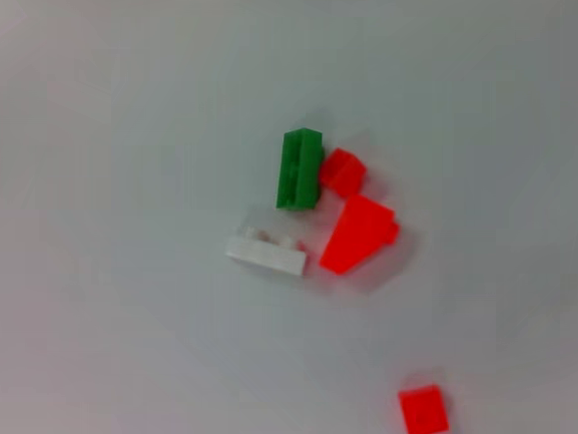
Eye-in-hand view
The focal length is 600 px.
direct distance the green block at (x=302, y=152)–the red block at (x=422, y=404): 11.0 cm
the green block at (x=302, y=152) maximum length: 3.2 cm
